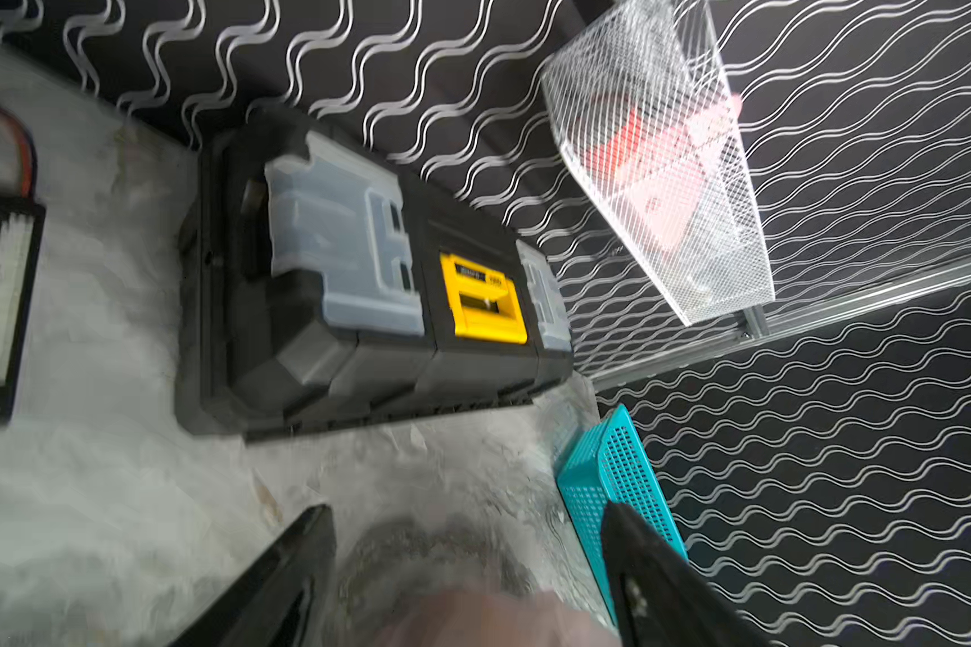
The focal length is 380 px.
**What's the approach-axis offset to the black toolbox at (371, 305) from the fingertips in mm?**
159mm.

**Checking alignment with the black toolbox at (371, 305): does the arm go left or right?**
Left.

